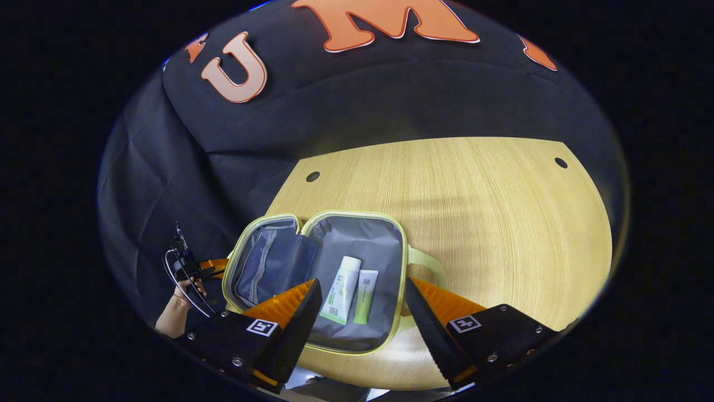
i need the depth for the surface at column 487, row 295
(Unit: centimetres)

20.7 cm.

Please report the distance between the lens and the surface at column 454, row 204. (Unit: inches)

13.7 in.

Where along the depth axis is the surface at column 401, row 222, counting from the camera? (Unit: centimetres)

36.8 cm.

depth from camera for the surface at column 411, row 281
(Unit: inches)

5.3 in.

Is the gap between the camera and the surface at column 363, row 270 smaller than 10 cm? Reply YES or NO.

NO.

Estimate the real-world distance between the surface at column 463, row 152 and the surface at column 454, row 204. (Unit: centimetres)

21.1 cm.

